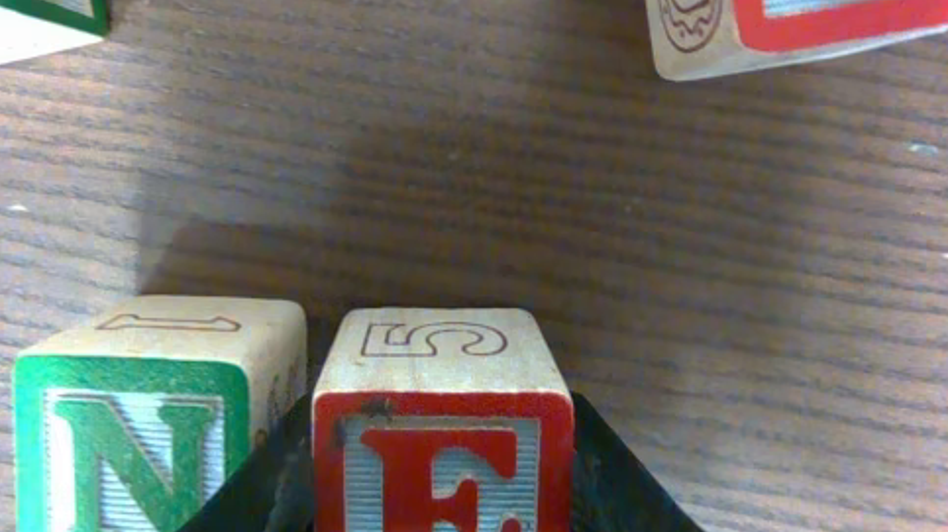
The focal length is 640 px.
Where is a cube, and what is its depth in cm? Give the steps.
Location: (444, 401)
Edges: (313, 434), (572, 434)
Size in the image = 572 − 313 = 259 px
Real size ≈ 3.0 cm
Depth = focal length × real size / size in the image = 640 × 3.0 / 259 = 7.4 cm
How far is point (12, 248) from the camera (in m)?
0.106
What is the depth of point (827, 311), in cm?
10.1
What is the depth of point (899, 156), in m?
0.098
